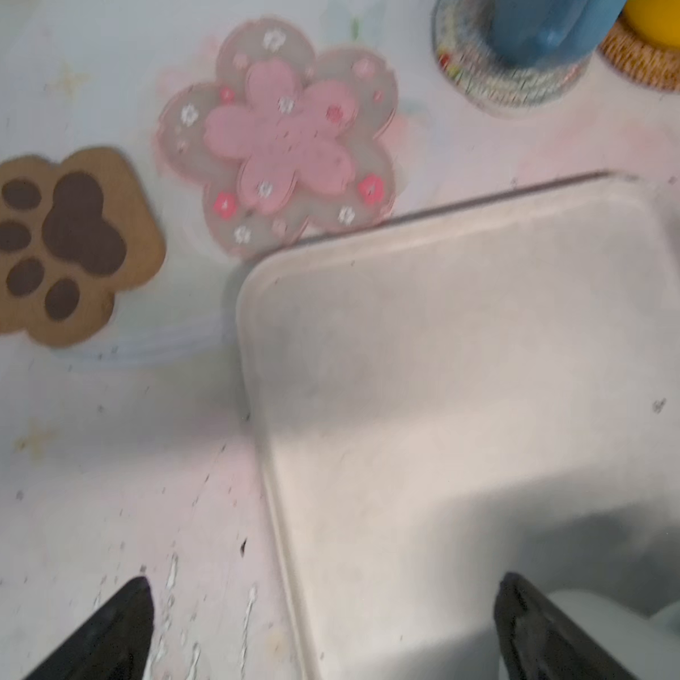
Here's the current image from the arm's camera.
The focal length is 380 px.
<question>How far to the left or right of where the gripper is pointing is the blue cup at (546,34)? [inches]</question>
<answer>It comes to 5.1 inches to the right.</answer>
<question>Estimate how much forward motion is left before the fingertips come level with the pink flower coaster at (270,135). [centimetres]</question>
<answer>Looks like 21.3 centimetres.</answer>
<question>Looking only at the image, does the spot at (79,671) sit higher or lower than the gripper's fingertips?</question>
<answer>In the image, the spot at (79,671) appears lower than the gripper's fingertips.</answer>
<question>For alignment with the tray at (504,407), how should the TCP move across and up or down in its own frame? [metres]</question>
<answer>In the end effector's frame, pointing the fingers straight at the tray at (504,407) calls for a shift of 0.105 metres to the right and 0.027 metres down.</answer>
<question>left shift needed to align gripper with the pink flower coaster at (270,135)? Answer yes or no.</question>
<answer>yes</answer>
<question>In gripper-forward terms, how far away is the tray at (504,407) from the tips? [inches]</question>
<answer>Approximately 4.8 inches.</answer>
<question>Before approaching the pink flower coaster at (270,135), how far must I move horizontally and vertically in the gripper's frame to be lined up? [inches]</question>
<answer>Shift 1.2 inches to the left and 4.0 inches up.</answer>
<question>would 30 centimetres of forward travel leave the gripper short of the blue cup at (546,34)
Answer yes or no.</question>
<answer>no</answer>
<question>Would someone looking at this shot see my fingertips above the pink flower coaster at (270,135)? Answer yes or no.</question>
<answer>No.</answer>
